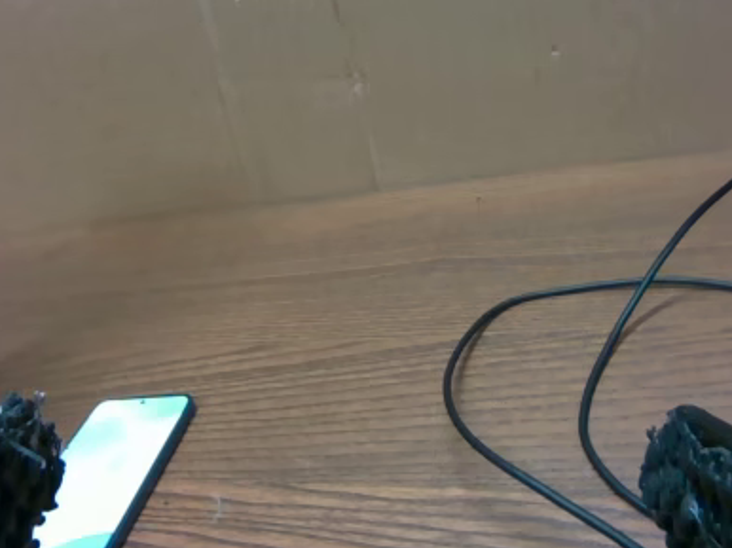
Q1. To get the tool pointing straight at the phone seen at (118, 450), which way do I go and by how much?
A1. left: 15.1 centimetres, then down: 21.7 centimetres

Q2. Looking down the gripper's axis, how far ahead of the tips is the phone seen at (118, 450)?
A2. 20.5 centimetres

